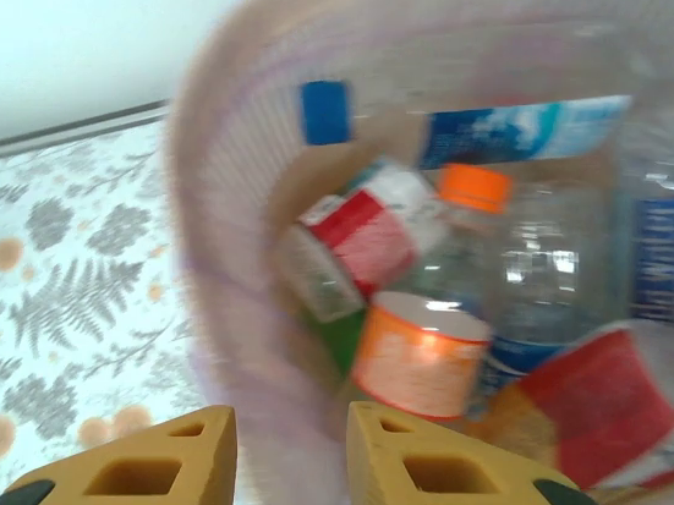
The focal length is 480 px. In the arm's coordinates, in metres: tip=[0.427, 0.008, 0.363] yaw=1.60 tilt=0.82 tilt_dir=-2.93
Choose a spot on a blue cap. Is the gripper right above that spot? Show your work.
Blue cap: pixel (325, 111)
Where the gripper would land: (370, 422)
Gap right in the image ≈ -0.003 m
Gap up in the image ≈ 0.150 m
Image right, in the arm's axes = (cos(yaw), sin(yaw)) = (cos(1.60), sin(1.60)) = (-0.029, 1.000)
Image up, in the arm's axes = (-sin(yaw), cos(yaw)) = (-1.000, -0.029)
Move = gap right · image right + gap up · image up = -0.003 · (-0.029, 1.000) + 0.150 · (-1.000, -0.029) = (-0.150, -0.007) m
Goal = tip + move = (0.427, 0.008) + (-0.150, -0.007) = (0.277, 0.001) m
Length of the move = √((-0.150)² + (-0.007)²) = 0.150 m
Lined up (within 0.02 m)? 0.150 ≥ 0.02, so no
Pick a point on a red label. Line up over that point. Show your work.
Red label: pixel (367, 232)
Where the gripper would land: (370, 422)
Gap right in the image ≈ 0.014 m
Gap up in the image ≈ 0.095 m
Image right, in the arm's axes = (cos(yaw), sin(yaw)) = (cos(1.60), sin(1.60)) = (-0.029, 1.000)
Image up, in the arm's axes = (-sin(yaw), cos(yaw)) = (-1.000, -0.029)
Move = gap right · image right + gap up · image up = 0.014 · (-0.029, 1.000) + 0.095 · (-1.000, -0.029) = (-0.095, 0.011) m
Goal = tip + move = (0.427, 0.008) + (-0.095, 0.011) = (0.332, 0.019) m
Length of the move = √((-0.095)² + 0.011²) = 0.096 m
Lined up already (within 0.02 m)? 0.096 ≥ 0.02, so no
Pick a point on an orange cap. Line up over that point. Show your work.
Orange cap: pixel (472, 186)
Where the gripper would land: (370, 422)
Gap right in the image ≈ 0.062 m
Gap up in the image ≈ 0.098 m
Image right, in the arm's axes = (cos(yaw), sin(yaw)) = (cos(1.60), sin(1.60)) = (-0.029, 1.000)
Image up, in the arm's axes = (-sin(yaw), cos(yaw)) = (-1.000, -0.029)
Move = gap right · image right + gap up · image up = 0.062 · (-0.029, 1.000) + 0.098 · (-1.000, -0.029) = (-0.100, 0.059) m
Goal = tip + move = (0.427, 0.008) + (-0.100, 0.059) = (0.327, 0.067) m
Length of the move = √((-0.100)² + 0.059²) = 0.116 m
Lined up already (within 0.02 m)? 0.116 ≥ 0.02, so no
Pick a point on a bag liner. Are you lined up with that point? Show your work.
Bag liner: pixel (195, 217)
Where the gripper would land: (370, 422)
Gap right in the image ≈ -0.045 m
Gap up in the image ≈ 0.071 m
Image right, in the arm's axes = (cos(yaw), sin(yaw)) = (cos(1.60), sin(1.60)) = (-0.029, 1.000)
Image up, in the arm's axes = (-sin(yaw), cos(yaw)) = (-1.000, -0.029)
Move = gap right · image right + gap up · image up = -0.045 · (-0.029, 1.000) + 0.071 · (-1.000, -0.029) = (-0.070, -0.047) m
Goal = tip + move = (0.427, 0.008) + (-0.070, -0.047) = (0.357, -0.039) m
Length of the move = √((-0.070)² + (-0.047)²) = 0.084 m
Lined up (within 0.02 m)? 0.084 ≥ 0.02, so no
